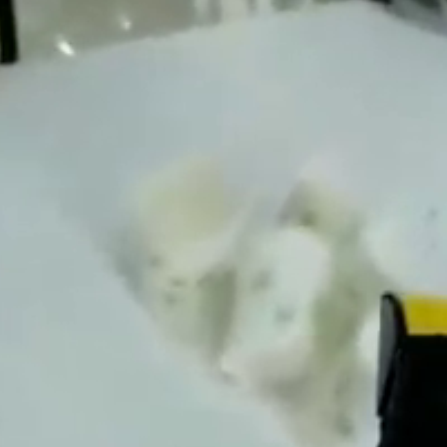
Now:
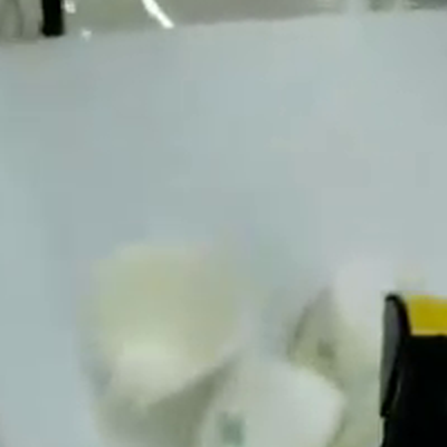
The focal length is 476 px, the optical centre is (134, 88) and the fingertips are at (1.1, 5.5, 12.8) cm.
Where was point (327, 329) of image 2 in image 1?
[308, 202]
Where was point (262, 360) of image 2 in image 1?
[265, 232]
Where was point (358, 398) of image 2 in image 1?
[342, 247]
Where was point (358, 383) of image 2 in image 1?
[340, 235]
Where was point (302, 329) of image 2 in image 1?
[288, 212]
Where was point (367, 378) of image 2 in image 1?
[346, 230]
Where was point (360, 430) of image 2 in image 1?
[352, 266]
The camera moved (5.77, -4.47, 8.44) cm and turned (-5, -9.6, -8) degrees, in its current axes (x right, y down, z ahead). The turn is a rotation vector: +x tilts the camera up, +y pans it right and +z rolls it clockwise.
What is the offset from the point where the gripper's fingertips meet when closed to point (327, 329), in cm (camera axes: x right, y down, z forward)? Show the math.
In image 1: (308, 202)
Lens distortion: too large to triangulate
Depth ≈ 19.0 cm
Right of the camera ≈ 9.1 cm
Down from the camera ≈ 11.4 cm
From the fingertips = (right, down, depth) - fingertips = (9.1, 11.4, 19.0) - (1.1, 5.5, 12.8) = (8.0, 5.9, 6.2) cm
Between the fingers? no
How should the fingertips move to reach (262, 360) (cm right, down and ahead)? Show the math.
In image 1: (265, 232)
Lens distortion: too large to triangulate
Depth ≈ 18.2 cm
Right of the camera ≈ 5.7 cm
Down from the camera ≈ 12.2 cm
From the fingertips = (right, down, depth) - fingertips = (5.7, 12.2, 18.2) - (1.1, 5.5, 12.8) = (4.6, 6.7, 5.4) cm
Between the fingers? no
